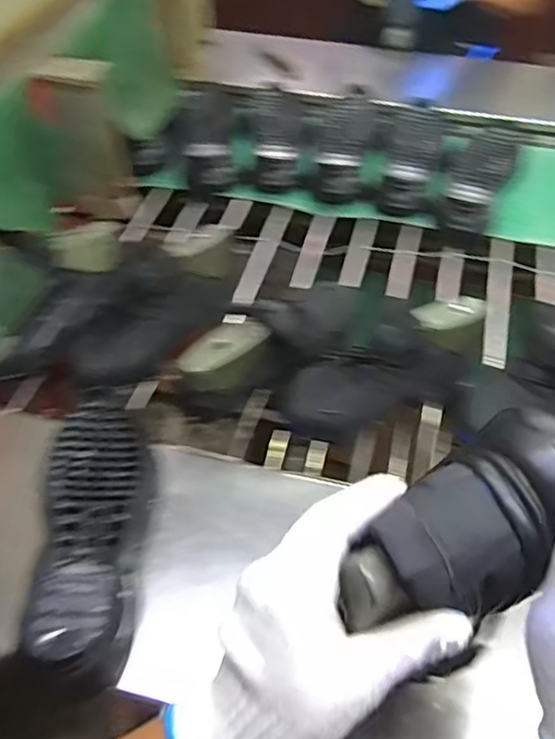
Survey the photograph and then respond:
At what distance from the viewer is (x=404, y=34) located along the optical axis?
124.1 centimetres

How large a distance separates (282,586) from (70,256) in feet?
1.86

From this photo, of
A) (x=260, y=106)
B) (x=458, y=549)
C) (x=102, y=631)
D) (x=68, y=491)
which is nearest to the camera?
(x=458, y=549)

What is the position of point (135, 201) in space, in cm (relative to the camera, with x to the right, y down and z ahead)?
(-22.2, -26.5, 96.7)

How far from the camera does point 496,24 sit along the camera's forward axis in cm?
146.5

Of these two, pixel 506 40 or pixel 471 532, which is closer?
pixel 471 532

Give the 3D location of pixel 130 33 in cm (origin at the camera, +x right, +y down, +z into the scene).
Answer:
(-25.4, -58.4, 107.5)

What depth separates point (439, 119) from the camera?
1069 mm

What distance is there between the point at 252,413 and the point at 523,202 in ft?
1.87

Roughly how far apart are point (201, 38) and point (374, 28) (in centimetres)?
36.2

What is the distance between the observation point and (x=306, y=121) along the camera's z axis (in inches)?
43.33

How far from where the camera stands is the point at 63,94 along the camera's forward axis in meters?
0.79

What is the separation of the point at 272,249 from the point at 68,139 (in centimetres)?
31.7

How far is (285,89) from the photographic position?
44.68 inches

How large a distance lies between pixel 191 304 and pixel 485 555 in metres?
0.59

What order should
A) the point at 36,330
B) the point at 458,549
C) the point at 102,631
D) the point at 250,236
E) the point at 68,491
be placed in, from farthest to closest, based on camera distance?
1. the point at 250,236
2. the point at 36,330
3. the point at 68,491
4. the point at 102,631
5. the point at 458,549

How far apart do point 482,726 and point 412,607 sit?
0.46 metres

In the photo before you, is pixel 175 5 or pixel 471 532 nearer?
pixel 471 532

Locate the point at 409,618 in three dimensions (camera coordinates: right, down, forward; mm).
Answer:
(66, 124, 296)

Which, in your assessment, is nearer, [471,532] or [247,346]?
[471,532]

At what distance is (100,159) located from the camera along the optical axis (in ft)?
2.87

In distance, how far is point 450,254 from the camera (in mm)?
903

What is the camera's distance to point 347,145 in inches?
42.67
